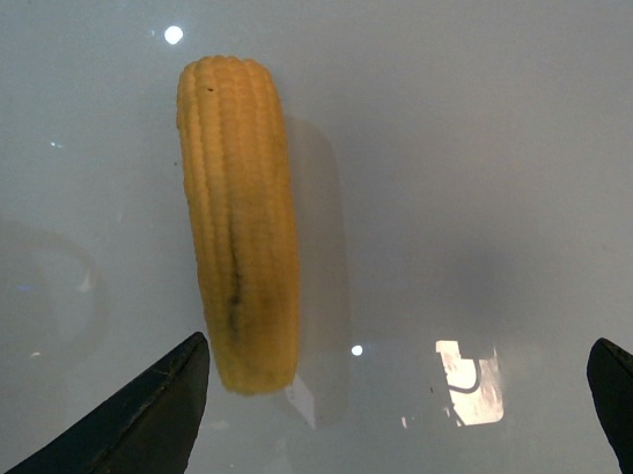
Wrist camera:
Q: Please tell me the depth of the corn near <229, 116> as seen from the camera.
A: 19.8 cm
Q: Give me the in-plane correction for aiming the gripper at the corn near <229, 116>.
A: left 6.5 cm, then up 2.0 cm
